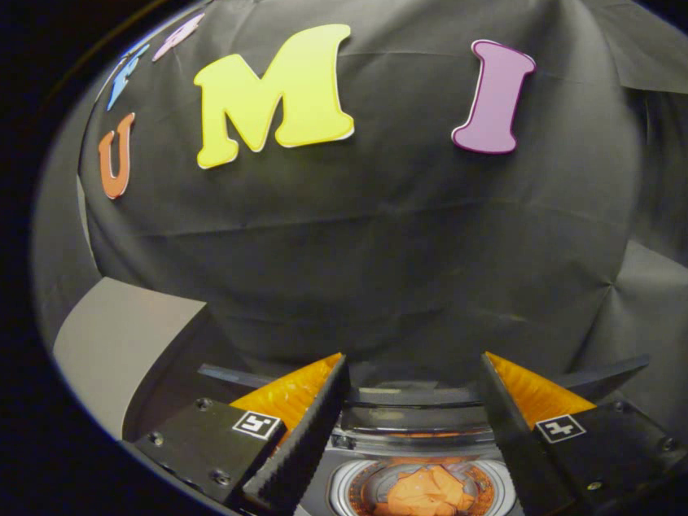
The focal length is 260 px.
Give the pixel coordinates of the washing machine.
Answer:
[414,491]

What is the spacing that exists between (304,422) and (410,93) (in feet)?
1.700

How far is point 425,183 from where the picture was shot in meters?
0.480

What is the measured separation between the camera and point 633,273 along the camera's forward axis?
0.277 m

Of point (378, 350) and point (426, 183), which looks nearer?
point (426, 183)

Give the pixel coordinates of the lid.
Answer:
[414,399]

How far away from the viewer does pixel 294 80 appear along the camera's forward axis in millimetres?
374

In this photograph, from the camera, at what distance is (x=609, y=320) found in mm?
334

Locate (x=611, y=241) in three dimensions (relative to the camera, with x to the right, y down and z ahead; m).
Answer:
(0.517, -0.041, 0.314)

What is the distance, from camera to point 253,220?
569 millimetres

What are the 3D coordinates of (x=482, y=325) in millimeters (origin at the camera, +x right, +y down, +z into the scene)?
(378, 225, 640)

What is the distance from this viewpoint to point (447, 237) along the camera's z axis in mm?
540

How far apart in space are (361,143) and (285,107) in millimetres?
177

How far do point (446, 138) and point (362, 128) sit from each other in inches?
6.29

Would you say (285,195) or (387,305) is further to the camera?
(387,305)

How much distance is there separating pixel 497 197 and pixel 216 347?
58.0 cm

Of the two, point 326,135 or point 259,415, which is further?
point 326,135

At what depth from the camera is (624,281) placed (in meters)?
0.300

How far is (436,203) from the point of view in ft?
1.642
